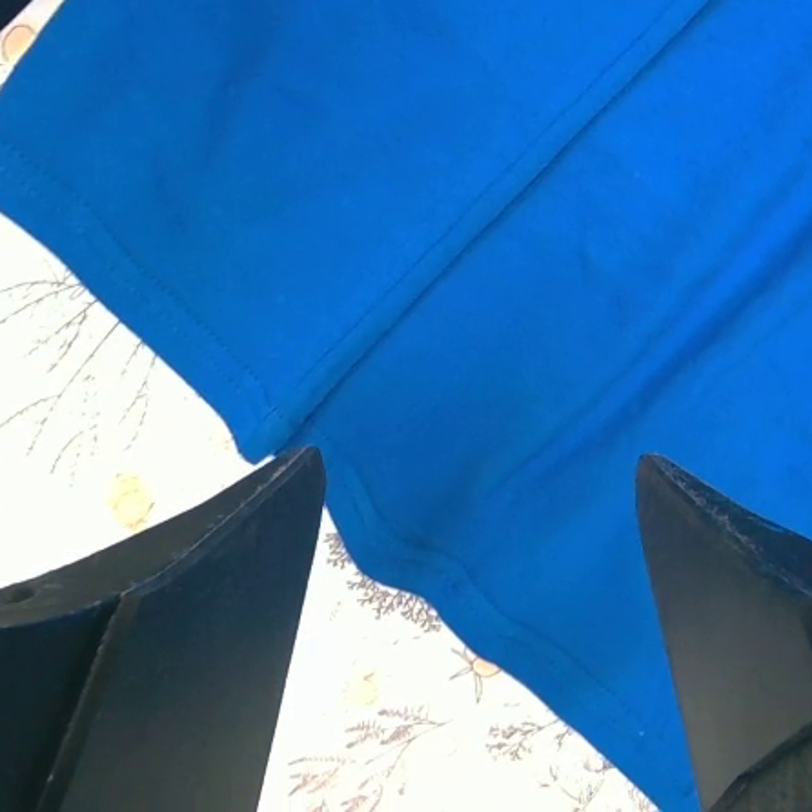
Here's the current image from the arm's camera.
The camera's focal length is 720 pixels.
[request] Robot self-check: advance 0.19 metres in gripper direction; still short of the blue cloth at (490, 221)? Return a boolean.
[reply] False
